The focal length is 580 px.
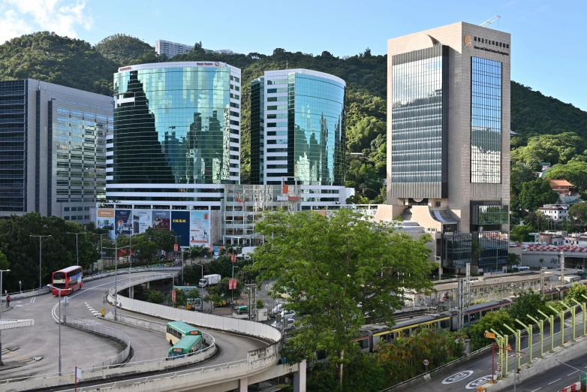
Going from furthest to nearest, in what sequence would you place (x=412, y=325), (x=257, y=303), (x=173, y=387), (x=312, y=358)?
1. (x=257, y=303)
2. (x=412, y=325)
3. (x=312, y=358)
4. (x=173, y=387)

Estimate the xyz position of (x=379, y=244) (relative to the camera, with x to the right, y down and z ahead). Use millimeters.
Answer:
(6629, 3734, 44500)

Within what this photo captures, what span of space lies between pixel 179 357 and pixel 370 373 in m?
15.4

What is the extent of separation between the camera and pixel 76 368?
30562 millimetres

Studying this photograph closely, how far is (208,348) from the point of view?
127ft

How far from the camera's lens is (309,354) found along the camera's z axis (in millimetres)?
39750

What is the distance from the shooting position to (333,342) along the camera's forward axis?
4012cm

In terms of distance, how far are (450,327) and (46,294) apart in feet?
158

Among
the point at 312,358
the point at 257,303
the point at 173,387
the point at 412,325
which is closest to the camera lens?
the point at 173,387

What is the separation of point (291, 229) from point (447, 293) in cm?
3490

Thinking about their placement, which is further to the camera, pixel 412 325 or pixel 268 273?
pixel 412 325

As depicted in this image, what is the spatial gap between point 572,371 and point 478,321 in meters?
11.6

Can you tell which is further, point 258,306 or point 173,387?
point 258,306

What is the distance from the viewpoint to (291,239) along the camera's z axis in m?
44.1

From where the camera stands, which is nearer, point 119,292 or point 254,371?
point 254,371

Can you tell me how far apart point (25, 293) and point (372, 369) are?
4549 centimetres

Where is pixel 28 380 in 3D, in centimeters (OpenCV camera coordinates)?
(-1394, 971, 3039)

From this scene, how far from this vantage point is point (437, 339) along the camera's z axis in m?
51.0

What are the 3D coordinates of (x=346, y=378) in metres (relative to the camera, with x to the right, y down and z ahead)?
(3.96, 13.68, 43.19)

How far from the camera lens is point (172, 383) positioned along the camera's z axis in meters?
32.7

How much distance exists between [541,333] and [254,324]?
83.5ft

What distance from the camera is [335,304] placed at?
4300cm

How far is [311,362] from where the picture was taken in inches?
1750
